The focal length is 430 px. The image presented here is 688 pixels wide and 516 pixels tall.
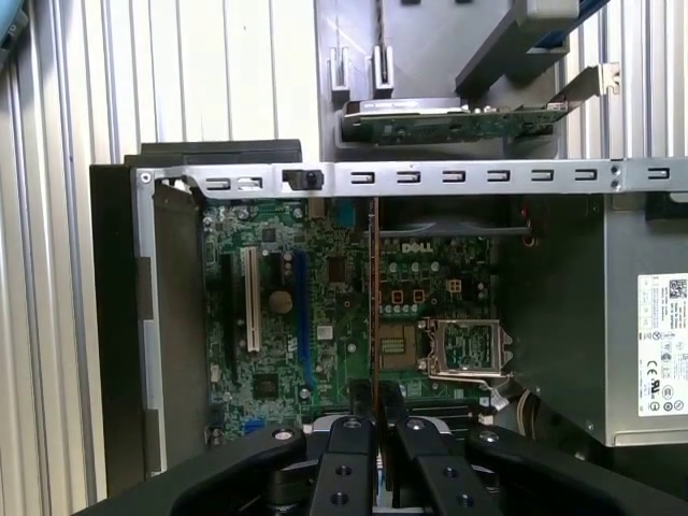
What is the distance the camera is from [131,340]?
20.6cm

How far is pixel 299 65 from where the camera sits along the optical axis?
364 mm

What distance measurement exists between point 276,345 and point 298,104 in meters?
0.208

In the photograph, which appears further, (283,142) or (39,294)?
(39,294)

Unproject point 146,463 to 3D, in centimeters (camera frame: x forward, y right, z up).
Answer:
(21.1, -9.9, -10.1)

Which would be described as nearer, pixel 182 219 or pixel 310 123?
pixel 182 219

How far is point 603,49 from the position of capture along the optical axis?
37.5cm

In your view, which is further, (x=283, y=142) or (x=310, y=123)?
(x=310, y=123)

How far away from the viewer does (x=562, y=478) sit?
8.8 centimetres

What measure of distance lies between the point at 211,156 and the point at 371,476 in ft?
0.604

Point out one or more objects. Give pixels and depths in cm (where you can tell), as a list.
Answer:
- power supply (633, 323): 22.8 cm
- ram (373, 289)

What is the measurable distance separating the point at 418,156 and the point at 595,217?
0.170 m

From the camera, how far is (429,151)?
369 millimetres

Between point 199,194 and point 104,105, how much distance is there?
0.697 ft

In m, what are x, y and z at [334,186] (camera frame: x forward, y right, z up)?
(0.203, -0.005, 0.036)

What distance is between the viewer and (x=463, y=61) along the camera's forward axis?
0.364 metres

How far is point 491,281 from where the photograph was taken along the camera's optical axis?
37.1cm

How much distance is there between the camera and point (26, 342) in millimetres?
367
